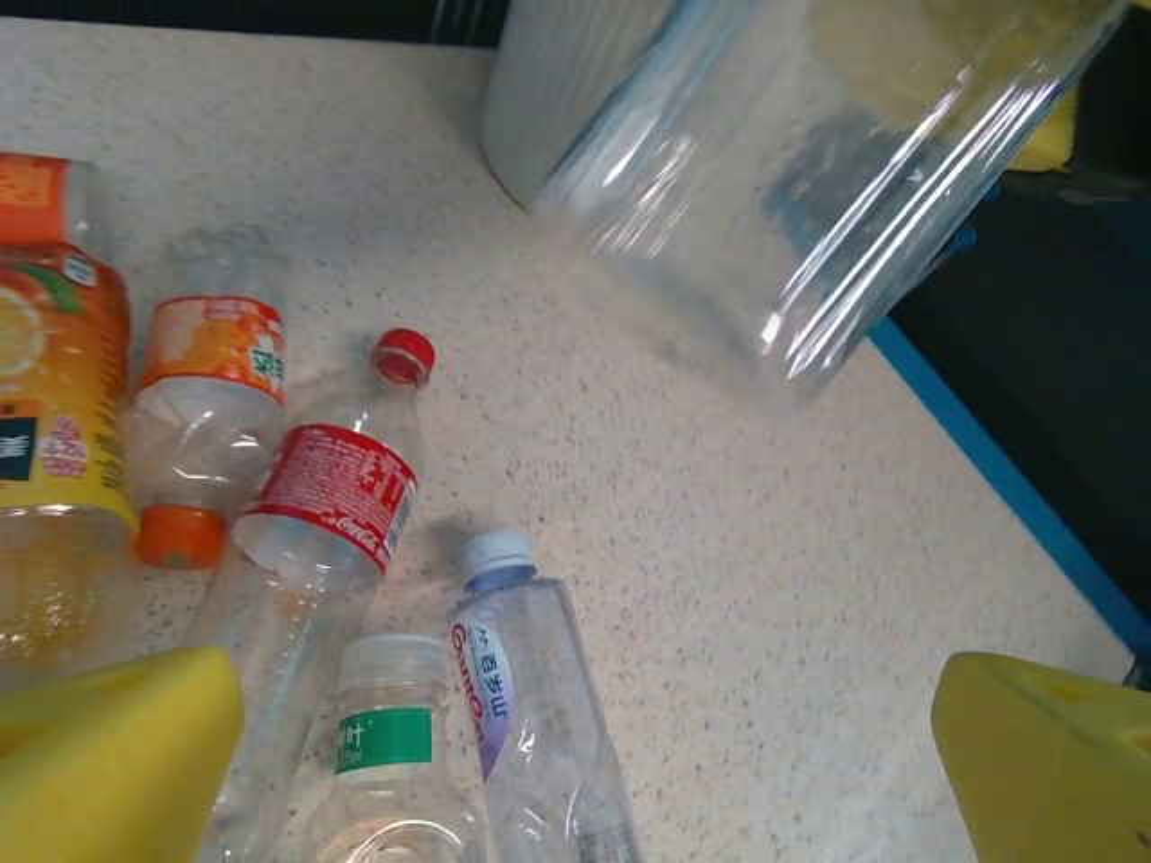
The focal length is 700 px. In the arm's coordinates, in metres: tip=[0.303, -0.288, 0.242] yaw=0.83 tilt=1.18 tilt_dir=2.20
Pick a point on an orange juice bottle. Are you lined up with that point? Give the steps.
Orange juice bottle: pixel (65, 511)
Where the gripper would land if it went straight down: (337, 853)
Error right in the picture ≈ -0.111 m
Error up in the picture ≈ 0.088 m
Picture right, in the arm's axes = (cos(yaw), sin(yaw)) = (cos(0.83), sin(0.83)) = (0.675, 0.738)
Picture up, in the arm's axes = (-sin(yaw), cos(yaw)) = (-0.738, 0.675)
Move = error right × picture right + error up × picture up = -0.111 × (0.675, 0.738) + 0.088 × (-0.738, 0.675) = (-0.140, -0.023) m
New position = tip + move = (0.303, -0.288) + (-0.140, -0.023) = (0.163, -0.311) m
Distance to move = √((-0.140)² + (-0.023)²) = 0.142 m
Lined up (within 0.02 m)? 0.142 ≥ 0.02, so no
